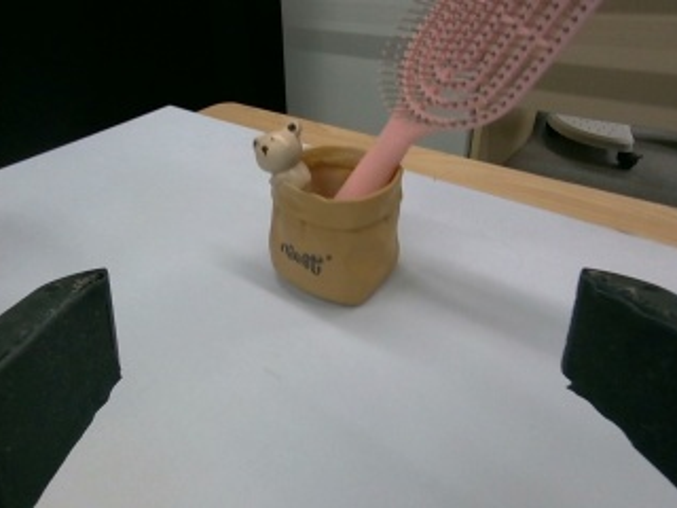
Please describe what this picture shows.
A pink hairbrush stands in a tan, sack-shaped holder with a small bear figure on its rim, placed on a white surface between two dark gripper fingers.
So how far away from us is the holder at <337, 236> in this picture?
Roughly 25.5 centimetres.
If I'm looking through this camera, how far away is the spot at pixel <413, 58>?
Looks like 25.3 centimetres.
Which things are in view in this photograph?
A pink hairbrush, a tan holder with a small bear figure, a white tabletop and two dark gripper fingers are in view.
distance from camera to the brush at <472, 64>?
23.6 centimetres.
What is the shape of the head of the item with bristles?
A rounded, elongated oval.
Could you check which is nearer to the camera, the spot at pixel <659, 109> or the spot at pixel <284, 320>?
the spot at pixel <284, 320>
